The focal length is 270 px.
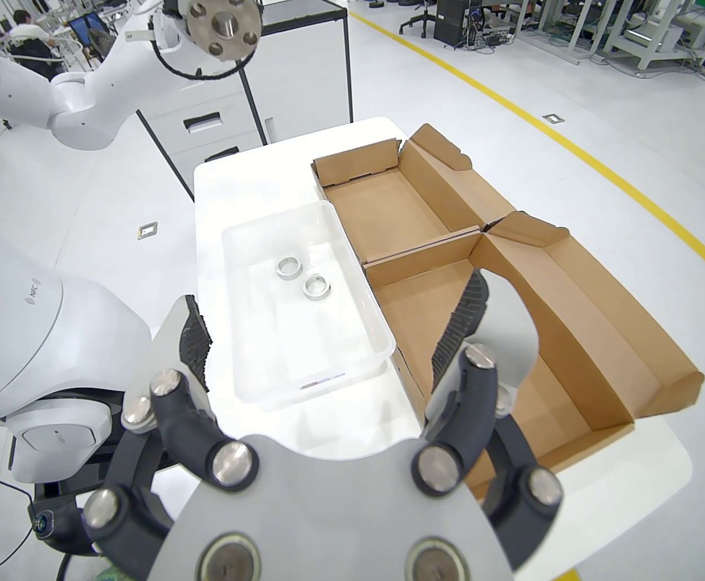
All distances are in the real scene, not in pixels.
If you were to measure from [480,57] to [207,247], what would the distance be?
3.520m

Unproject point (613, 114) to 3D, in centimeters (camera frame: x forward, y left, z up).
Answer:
(194.9, -201.7, 134.7)

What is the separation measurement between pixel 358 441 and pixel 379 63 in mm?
3525

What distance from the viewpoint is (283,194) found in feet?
2.087

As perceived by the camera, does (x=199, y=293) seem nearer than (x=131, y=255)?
Yes

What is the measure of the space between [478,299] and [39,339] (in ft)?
1.609

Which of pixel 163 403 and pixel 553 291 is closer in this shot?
pixel 163 403

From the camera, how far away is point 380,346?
38.9 centimetres

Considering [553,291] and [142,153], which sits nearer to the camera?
[553,291]

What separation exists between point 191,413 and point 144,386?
2.2 centimetres

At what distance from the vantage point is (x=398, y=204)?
600 millimetres

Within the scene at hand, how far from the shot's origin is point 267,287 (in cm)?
50.3

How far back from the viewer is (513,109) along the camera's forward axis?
2060 mm

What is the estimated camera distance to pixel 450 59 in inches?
104.64

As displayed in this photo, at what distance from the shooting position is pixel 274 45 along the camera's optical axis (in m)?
0.804

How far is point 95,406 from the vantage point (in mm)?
390

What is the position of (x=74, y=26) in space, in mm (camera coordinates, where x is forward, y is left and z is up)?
(2503, 3193, 3025)

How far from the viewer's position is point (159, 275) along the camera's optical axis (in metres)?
1.325

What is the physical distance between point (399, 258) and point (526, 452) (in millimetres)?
380

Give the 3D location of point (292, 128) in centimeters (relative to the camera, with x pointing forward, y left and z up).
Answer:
(102.6, 24.2, 63.2)

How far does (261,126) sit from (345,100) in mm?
336

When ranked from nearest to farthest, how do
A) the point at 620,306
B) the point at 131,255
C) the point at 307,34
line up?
the point at 620,306, the point at 307,34, the point at 131,255

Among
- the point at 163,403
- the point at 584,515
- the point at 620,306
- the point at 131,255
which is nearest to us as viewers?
the point at 163,403
